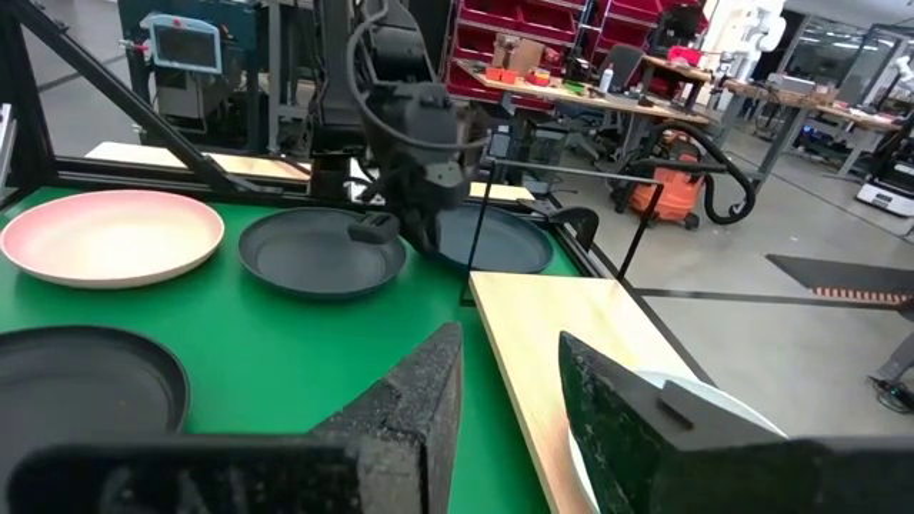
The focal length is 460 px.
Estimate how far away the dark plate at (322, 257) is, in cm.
52.1
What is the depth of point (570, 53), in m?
3.330
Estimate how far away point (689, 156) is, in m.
3.027
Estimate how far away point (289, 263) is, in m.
0.532
